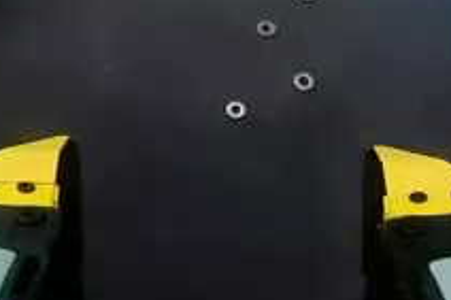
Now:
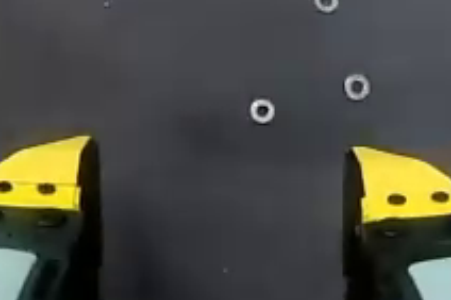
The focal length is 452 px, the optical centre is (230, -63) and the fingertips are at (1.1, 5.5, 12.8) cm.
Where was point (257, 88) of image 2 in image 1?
[225, 95]
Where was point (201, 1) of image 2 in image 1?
[168, 42]
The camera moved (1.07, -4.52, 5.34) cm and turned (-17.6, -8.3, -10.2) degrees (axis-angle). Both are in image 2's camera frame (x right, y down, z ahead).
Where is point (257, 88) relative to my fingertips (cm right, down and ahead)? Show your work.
Same point in image 1: (225, 95)
Lens distortion: small
With the camera's turn undone = (225, 95) rotated by (17.6, 8.3, 10.2) degrees = (275, -46)
Disparity in y = -46 − 88 = -134 px
Pixels from centre = -46 − (-63) = 17 px
Depth = (focal length × move down − pixels from centre × move ahead) ÷ disparity = (452 × (-4.52) − 17 × 5.34) ÷ (-134) = (-2043.04 − 90.78) ÷ (-134) = -2133.82 ÷ (-134) = 15.9 cm
Right of the camera ≈ 1.0 cm
Down from the camera ≈ 5.5 cm
From the fingertips = (right, down, depth) − fingertips = (1.0, 5.5, 15.9) − (1.1, 5.5, 12.8) = (-0.1, 0.0, 3.1) cm
Between the fingers? no
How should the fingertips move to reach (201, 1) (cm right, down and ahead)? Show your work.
Same point in image 1: (168, 42)
Lens distortion: small
With the camera's turn undone = (168, 42) rotated by (17.6, 8.3, 10.2) degrees = (230, -105)
Disparity in y = -105 − 1 = -106 px
Pixels from centre = -105 − (-63) = -42 px
Depth = (focal length × move down − pixels from centre × move ahead) ÷ disparity = (452 × (-4.52) − (-42) × 5.34) ÷ (-106) = (-2043.04 − (-224.28)) ÷ (-106) = -1818.76 ÷ (-106) = 17.2 cm
Right of the camera = (x − centre x) × depth ÷ focal length = (201 − 230) × 17.2 ÷ 452 = -1.1 cm
Down from the camera = (y − centre y) × depth ÷ focal length = (1 − (-63)) × 17.2 ÷ 452 = 2.4 cm
From the fingertips = (right, down, depth) − fingertips = (-1.1, 2.4, 17.2) − (1.1, 5.5, 12.8) = (-2.2, -3.1, 4.4) cm
Between the fingers? no
